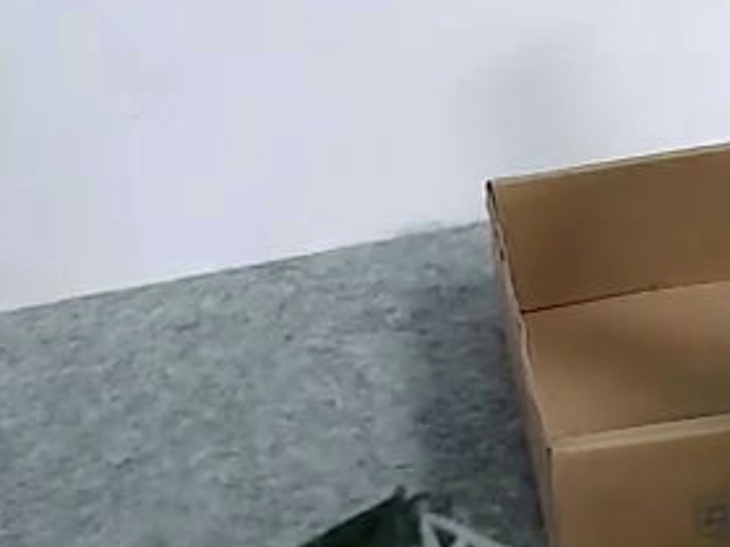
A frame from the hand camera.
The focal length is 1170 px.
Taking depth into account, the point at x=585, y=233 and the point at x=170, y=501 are 6.2 in apart.
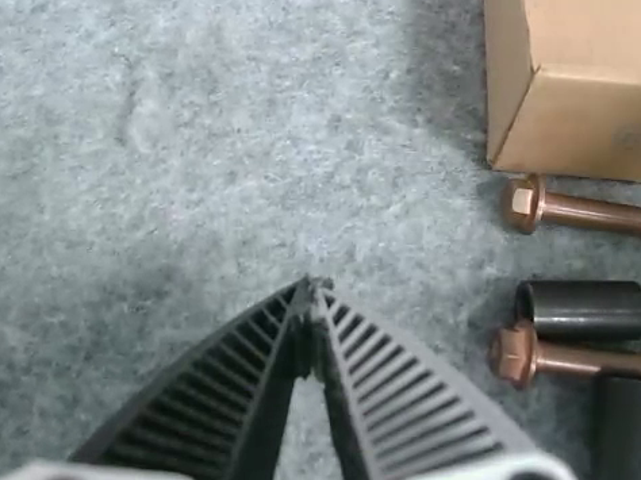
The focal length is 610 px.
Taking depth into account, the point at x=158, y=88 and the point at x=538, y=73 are 5.4 in apart.
